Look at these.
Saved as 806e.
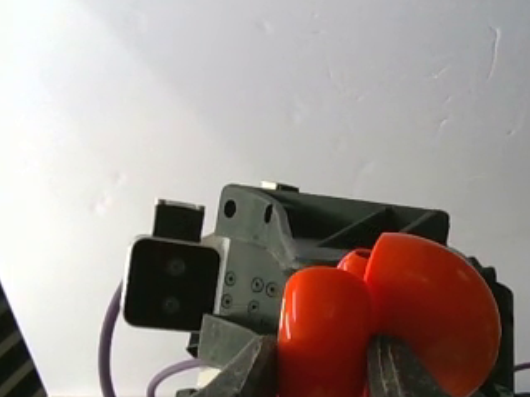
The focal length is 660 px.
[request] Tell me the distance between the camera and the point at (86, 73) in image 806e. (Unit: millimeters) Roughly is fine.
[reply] 920 millimeters.
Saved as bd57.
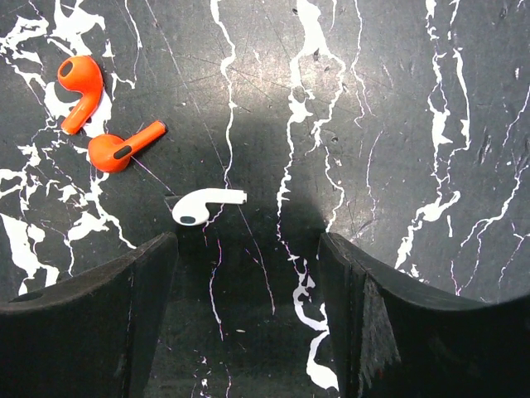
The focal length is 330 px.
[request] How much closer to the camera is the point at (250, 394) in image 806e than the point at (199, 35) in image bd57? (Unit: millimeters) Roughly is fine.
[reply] 32 millimeters.
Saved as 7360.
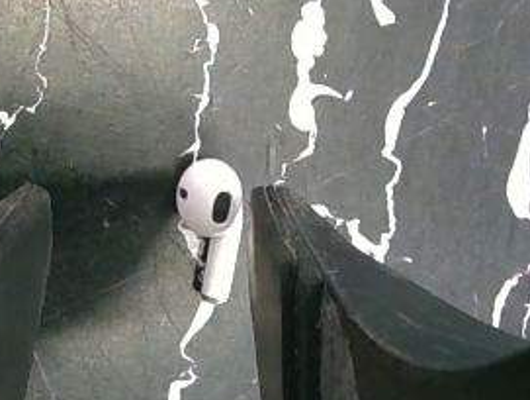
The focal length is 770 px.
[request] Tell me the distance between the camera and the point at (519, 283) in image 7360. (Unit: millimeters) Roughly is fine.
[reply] 218 millimeters.
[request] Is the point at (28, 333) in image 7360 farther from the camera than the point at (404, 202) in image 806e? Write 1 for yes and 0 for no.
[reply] 0
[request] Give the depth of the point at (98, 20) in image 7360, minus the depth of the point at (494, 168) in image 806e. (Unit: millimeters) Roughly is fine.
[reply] -646 millimeters.
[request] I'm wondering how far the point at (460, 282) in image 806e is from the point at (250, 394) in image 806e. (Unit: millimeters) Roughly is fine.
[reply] 60 millimeters.
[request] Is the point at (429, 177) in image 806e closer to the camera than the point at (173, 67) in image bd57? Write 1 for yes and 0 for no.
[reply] 0
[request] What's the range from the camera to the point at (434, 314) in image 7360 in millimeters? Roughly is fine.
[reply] 88 millimeters.
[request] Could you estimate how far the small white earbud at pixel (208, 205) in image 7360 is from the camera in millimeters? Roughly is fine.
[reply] 161 millimeters.
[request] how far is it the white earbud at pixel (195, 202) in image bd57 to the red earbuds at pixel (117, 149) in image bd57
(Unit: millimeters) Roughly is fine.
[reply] 40 millimeters.
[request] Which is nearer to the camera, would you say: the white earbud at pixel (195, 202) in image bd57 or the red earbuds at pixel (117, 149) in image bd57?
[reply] The red earbuds.
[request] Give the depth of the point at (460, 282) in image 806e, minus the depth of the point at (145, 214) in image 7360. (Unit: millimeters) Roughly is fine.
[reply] -23 millimeters.
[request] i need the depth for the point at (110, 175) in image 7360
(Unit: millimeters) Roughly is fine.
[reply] 156 millimeters.
